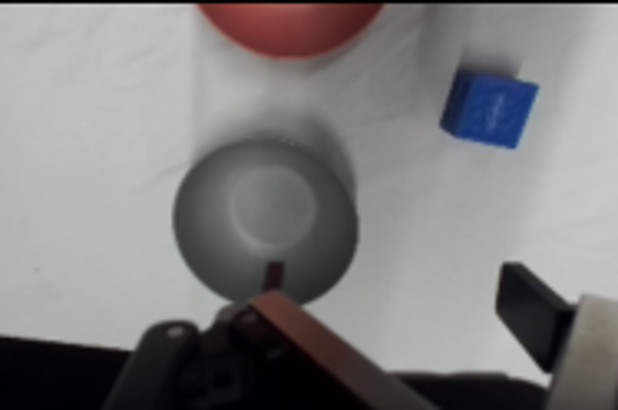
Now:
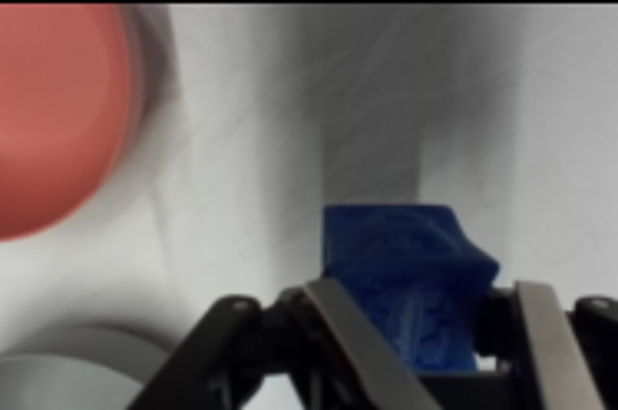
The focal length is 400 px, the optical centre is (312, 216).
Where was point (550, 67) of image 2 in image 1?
[611, 26]
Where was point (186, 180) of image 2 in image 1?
[371, 55]
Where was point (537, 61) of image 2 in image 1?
[605, 20]
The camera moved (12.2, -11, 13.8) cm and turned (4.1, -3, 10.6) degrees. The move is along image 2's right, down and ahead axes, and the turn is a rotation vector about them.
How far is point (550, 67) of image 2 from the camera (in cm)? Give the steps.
In image 1: (611, 26)
Lens distortion: small
Corrected for the turn = (611, 26) rotated by (-4.1, 3, -10.6) degrees = (595, 0)
Parallax in y = 0 - 67 = -67 px
Pixels from centre = 0 - 216 = -216 px
Depth = (focal length × move down - pixels from centre × move ahead) / parallax = (400 × (-11) - (-216) × 13.8) / (-67) = (-4400 - (-2980.8)) / (-67) = -1419.2 / (-67) = 21.2 cm
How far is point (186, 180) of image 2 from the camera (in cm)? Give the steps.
In image 1: (371, 55)
Lens distortion: small
Corrected for the turn = (371, 55) rotated by (-4.1, 3, -10.6) degrees = (363, 76)
Parallax in x = 363 - 186 = 177 px
Pixels from centre = 363 - 312 = 51 px
Depth = (focal length × move right - pixels from centre × move ahead) / parallax = (400 × 12.2 - 51 × 13.8) / 177 = (4880 - 703.8) / 177 = 4176.2 / 177 = 23.6 cm
